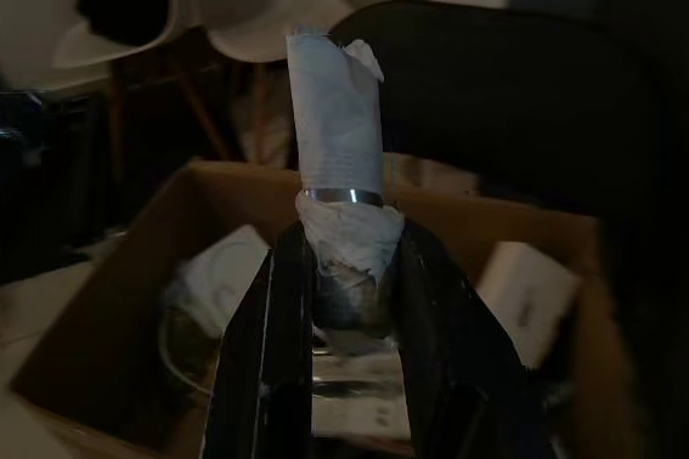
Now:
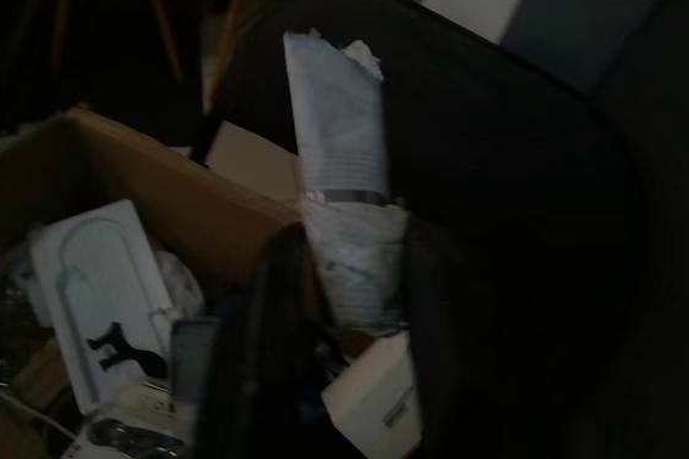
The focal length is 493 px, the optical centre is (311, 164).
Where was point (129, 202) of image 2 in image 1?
[248, 226]
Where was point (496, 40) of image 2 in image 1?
[500, 5]
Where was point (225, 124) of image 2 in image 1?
hidden
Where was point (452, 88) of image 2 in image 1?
[481, 49]
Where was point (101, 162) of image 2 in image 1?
[219, 199]
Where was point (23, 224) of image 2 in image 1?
[172, 263]
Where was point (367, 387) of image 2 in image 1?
[495, 295]
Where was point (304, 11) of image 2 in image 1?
[347, 35]
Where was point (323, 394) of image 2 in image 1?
hidden
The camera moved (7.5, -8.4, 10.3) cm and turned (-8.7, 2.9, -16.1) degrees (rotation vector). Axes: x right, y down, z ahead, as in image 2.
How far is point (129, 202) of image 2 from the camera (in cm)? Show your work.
Same point in image 1: (248, 226)
Lens distortion: small
Corrected for the turn = (248, 226) rotated by (8.7, -2.9, 16.1) degrees = (219, 129)
Parallax in x = 219 − 129 = 90 px
Pixels from centre = 219 − 311 = -92 px
Depth = (focal length × move right − pixels from centre × move ahead) / parallax = (493 × 7.5 − (-92) × 10.3) / 90 = (3697.5 − (-947.6)) / 90 = 4645.1 / 90 = 51.6 cm
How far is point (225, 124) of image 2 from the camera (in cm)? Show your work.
Same point in image 1: hidden, so can't triangulate
Depth by eye ≈ 54.1 cm
